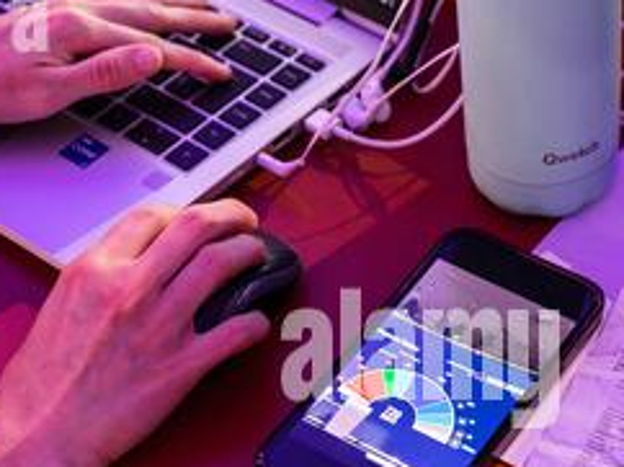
Can you measure the black phone case at (488,447) to the black mouse at (251,285)? Tell me briefly.
Looks like 127 mm.
What distance separates the spot at pixel (171,344) from the smartphone at (429,393)? Tell me briefly.
roughly 110 mm
So how far away from us is the smartphone at (429,393) in this picture? Tell me briefly.
836 mm.
Which one is deeper in the image, the spot at pixel (81,138) or the spot at pixel (393,452)? Tell me briefly.
The spot at pixel (81,138), it's more distant.
Tell me how far into the scene the spot at pixel (228,411) sits, measured from the camera. Tell me briefly.
Depth: 851 mm.
Give the depth of the black phone case at (488,447) relative to the camera. Tell me briefly.
Roughly 821 mm from the viewpoint.
From this vantage point, how far off is the black mouse at (251,285)? Tell me briefly.
Roughly 864 mm.
